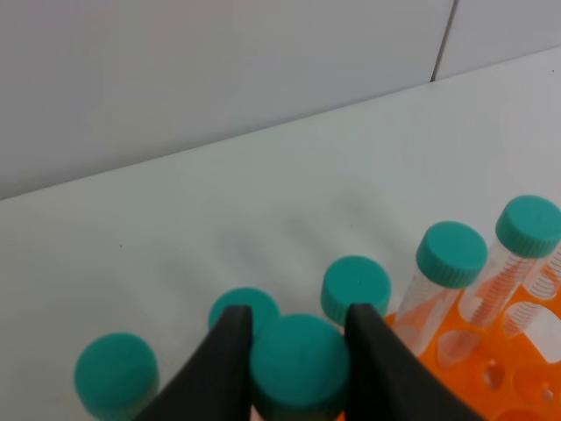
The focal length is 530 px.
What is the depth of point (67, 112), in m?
0.331
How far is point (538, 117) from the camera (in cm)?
44.2
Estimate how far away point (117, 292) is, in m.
0.299
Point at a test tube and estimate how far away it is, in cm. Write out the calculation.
Pixel: (300, 364)
Edge pixels: (250, 367), (349, 367)
Apparent span = 349 - 250 = 99 px
Physical span: about 1.9 cm
Distance = focal length * physical span / apparent span = 530 * 1.9 / 99 = 10.2 cm
